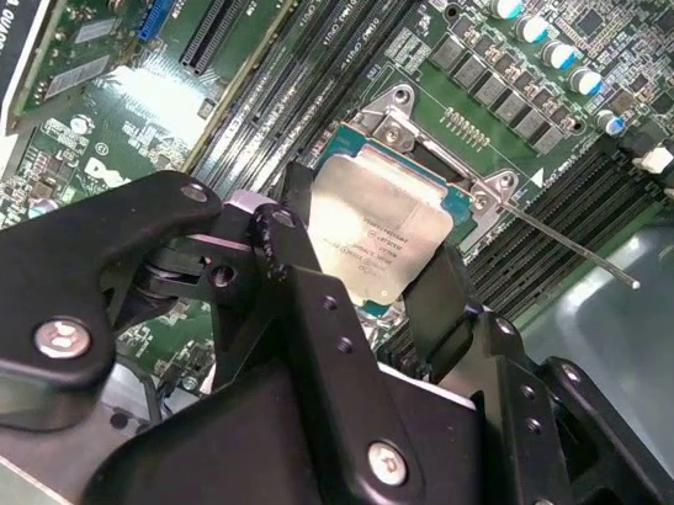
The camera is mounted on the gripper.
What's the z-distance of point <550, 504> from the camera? 0.069 metres.
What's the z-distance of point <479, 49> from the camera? 0.174 metres.
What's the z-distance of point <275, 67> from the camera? 0.177 metres.
